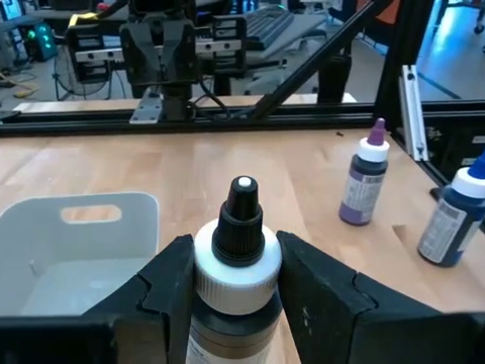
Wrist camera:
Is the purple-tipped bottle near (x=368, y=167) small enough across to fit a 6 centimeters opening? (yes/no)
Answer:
yes
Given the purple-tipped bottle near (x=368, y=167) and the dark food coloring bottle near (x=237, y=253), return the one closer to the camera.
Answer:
The dark food coloring bottle is the nearer one.
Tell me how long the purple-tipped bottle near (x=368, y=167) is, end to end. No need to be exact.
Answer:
It comes to about 12 centimeters.
